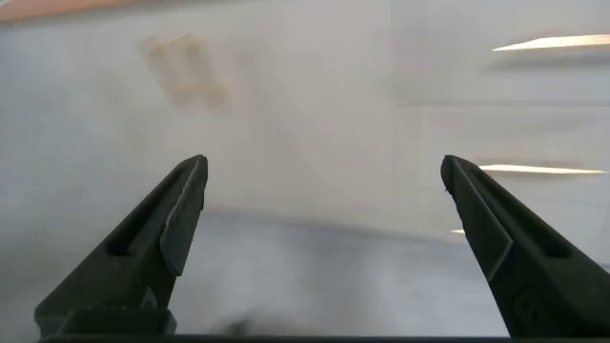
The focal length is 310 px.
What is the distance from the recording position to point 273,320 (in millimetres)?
858

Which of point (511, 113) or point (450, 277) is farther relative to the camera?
point (450, 277)

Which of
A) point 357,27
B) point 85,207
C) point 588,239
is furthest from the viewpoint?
point 85,207

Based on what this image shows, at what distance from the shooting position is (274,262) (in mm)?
973

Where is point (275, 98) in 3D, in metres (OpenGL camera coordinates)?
(-0.051, 0.141, -0.578)

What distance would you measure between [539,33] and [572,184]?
29.6 cm

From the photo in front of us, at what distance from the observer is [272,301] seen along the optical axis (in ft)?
2.932

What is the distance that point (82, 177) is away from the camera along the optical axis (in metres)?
0.836

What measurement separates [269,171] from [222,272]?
0.436 m

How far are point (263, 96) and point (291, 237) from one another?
56.1cm

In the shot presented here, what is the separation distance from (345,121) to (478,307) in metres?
0.588

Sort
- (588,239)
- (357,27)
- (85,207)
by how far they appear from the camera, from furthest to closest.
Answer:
(85,207), (588,239), (357,27)

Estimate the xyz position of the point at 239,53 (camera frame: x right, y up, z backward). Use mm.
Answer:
(-108, 205, -526)

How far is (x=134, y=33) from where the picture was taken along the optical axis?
54.9 cm

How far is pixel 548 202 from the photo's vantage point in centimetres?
57.1

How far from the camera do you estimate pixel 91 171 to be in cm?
85.6

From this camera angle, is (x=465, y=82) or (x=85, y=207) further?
(x=85, y=207)

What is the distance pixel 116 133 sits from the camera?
2.668 ft

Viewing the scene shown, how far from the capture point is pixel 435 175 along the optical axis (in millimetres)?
610

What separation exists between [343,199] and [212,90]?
1.273ft

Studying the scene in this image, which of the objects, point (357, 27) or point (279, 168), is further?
point (279, 168)

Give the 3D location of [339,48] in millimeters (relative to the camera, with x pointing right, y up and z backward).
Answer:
(56, 192, -468)

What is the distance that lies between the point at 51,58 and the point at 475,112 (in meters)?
0.855
